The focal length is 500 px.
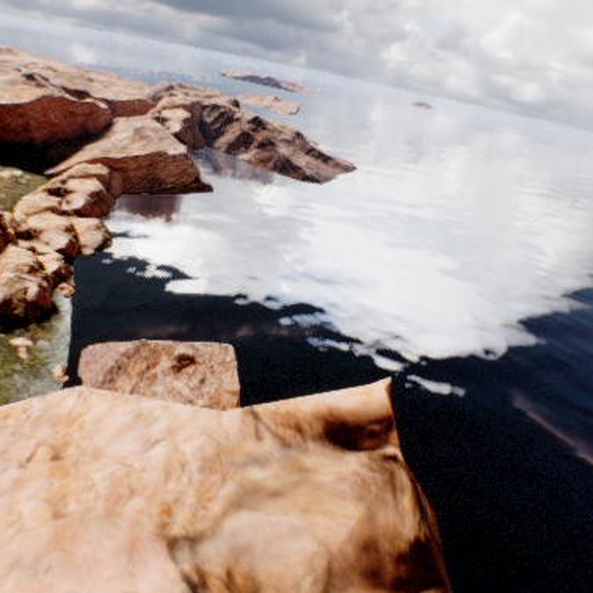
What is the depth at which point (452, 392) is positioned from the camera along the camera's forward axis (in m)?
51.2

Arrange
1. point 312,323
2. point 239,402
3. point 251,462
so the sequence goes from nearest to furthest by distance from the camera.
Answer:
point 251,462, point 239,402, point 312,323

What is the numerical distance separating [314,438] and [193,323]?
39182mm

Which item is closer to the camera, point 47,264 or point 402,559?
point 402,559

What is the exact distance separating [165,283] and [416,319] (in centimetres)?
3007

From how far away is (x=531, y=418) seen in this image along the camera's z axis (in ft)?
167

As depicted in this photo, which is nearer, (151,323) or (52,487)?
(52,487)

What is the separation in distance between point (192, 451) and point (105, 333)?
37704 millimetres

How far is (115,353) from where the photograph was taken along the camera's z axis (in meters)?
41.5

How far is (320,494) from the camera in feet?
38.2

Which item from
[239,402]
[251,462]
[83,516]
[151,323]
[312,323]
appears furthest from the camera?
[312,323]

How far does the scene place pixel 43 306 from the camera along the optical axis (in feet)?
145

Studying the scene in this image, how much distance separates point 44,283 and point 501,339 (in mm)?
51147

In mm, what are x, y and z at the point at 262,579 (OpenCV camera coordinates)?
(-674, 5005, 9680)

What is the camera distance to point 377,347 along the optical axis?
2167 inches

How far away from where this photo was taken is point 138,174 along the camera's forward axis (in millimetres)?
75642

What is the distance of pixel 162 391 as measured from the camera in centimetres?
4053

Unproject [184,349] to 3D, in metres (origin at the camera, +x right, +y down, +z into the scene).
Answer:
(-9.78, 4.36, 43.11)

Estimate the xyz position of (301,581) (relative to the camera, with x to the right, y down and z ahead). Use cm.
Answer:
(3, 512, 994)

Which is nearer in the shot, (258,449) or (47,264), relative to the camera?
(258,449)

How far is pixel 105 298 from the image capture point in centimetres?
5032

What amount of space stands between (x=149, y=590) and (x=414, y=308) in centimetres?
5909

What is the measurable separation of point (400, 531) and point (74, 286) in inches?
1845
